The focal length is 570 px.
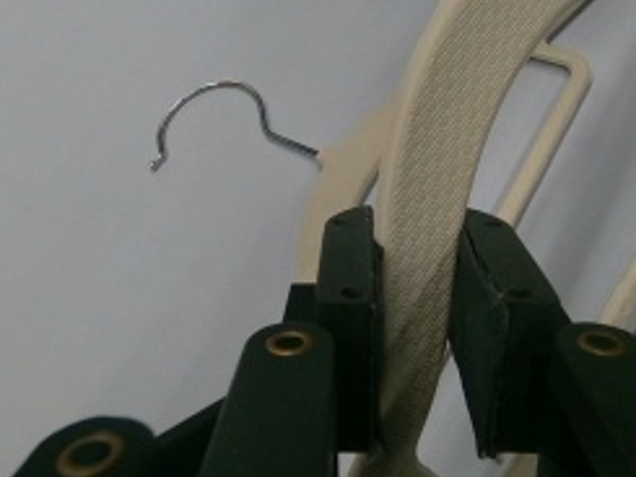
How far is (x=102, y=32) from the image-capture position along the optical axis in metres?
0.29

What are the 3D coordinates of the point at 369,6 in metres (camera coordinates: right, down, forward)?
(0.023, -0.103, 0.245)

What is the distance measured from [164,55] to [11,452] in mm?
175

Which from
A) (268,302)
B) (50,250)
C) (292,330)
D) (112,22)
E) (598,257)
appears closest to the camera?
(292,330)

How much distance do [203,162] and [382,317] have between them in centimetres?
15.9

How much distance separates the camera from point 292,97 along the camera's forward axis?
23.2 cm

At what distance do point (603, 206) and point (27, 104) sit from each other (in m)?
0.26

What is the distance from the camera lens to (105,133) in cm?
25.2

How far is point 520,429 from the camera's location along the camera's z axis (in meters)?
0.08

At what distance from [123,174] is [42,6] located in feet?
0.46

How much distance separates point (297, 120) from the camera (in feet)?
0.74

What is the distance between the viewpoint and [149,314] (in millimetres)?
204

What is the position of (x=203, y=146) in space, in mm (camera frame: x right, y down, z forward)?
(-46, -38, 233)

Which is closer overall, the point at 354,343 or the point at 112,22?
the point at 354,343

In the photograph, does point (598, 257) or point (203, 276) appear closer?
point (598, 257)

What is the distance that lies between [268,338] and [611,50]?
7.53 inches

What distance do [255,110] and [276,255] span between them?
6.9cm

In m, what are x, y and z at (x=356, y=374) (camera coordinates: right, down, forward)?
(0.005, 0.019, 0.077)

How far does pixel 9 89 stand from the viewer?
0.29 m

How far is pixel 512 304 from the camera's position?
0.07 metres

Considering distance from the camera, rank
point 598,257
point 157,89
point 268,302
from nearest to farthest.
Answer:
1. point 598,257
2. point 268,302
3. point 157,89

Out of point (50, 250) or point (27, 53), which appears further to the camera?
point (27, 53)

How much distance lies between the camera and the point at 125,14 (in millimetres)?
289
